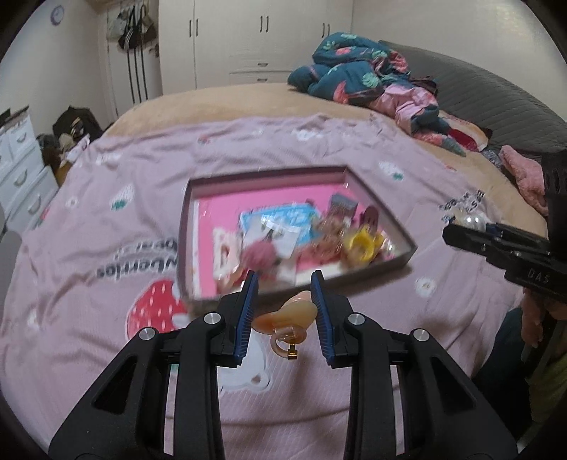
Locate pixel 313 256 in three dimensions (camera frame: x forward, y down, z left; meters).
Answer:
(0.280, 0.040, -0.040)

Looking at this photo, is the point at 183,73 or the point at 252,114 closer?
the point at 252,114

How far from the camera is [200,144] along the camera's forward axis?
0.479 meters

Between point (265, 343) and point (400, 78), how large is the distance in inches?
57.28

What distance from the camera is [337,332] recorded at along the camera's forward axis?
0.072 meters

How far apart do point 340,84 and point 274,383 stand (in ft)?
4.297

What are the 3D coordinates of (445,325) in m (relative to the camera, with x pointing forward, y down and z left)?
(0.203, 0.130, -0.212)

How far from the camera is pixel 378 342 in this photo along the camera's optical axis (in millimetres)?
62

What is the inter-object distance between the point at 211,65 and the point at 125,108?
1481mm

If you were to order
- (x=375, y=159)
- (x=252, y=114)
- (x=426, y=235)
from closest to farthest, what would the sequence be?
(x=426, y=235), (x=375, y=159), (x=252, y=114)

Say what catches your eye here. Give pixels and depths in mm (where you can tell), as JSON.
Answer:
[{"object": "pink pom-pom", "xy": [260, 253], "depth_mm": 226}, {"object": "pink strawberry-print blanket", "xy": [106, 212], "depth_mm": 301}, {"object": "yellow clip", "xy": [361, 247], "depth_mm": 266}, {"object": "open jewelry box", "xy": [411, 247], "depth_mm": 274}, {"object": "peach spiral hair tie", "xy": [288, 316]}, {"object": "blue printed card", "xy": [283, 219]}]

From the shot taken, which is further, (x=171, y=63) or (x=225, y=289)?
(x=171, y=63)

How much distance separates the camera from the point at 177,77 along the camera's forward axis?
5.984 feet

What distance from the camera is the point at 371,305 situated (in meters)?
0.236

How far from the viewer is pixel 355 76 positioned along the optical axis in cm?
95.9

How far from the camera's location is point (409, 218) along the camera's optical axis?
35.5cm

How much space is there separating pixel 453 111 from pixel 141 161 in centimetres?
191.7

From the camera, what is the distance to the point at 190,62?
1.757m
